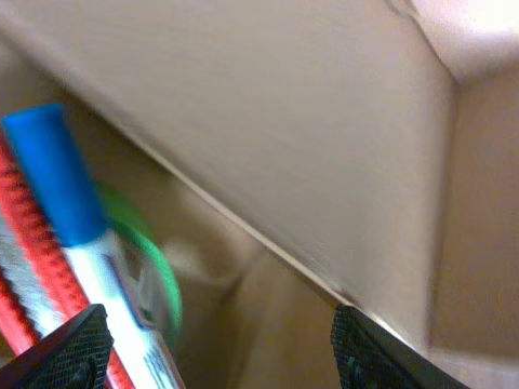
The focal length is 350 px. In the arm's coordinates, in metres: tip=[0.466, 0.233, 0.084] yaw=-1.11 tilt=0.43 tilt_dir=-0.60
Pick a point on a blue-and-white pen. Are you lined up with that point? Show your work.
Blue-and-white pen: pixel (39, 136)
Spot straight below the gripper: (156, 226)
Offset right in the image ≈ -0.042 m
Offset up in the image ≈ 0.048 m
Image right, in the arm's axes = (cos(yaw), sin(yaw)) = (cos(-1.11), sin(-1.11)) = (0.445, -0.896)
Image up, in the arm's axes = (-sin(yaw), cos(yaw)) = (0.896, 0.445)
Move = offset right * image right + offset up * image up = -0.042 * (0.445, -0.896) + 0.048 * (0.896, 0.445) = (0.024, 0.059) m
Target = tip + move = (0.466, 0.233) + (0.024, 0.059) = (0.490, 0.292) m
Length of the move = sqrt(0.024^2 + 0.059^2) = 0.064 m
Lined up (within 0.02 m)? 0.064 >= 0.02, so no
